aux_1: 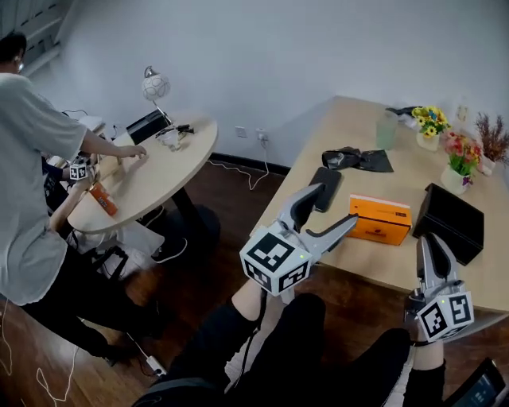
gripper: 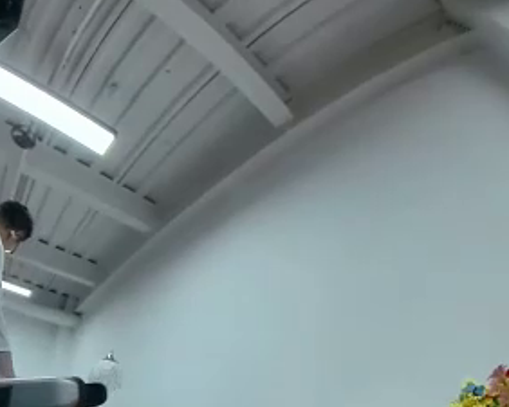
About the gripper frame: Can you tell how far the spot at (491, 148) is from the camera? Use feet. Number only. 3.4
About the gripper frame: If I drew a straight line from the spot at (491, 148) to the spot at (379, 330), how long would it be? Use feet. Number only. 3.2
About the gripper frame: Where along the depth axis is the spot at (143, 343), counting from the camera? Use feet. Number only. 7.0
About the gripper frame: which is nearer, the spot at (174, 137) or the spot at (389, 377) spot at (389, 377)
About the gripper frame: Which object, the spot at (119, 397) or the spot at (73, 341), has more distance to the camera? spot at (73, 341)
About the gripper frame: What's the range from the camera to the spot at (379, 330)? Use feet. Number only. 3.2
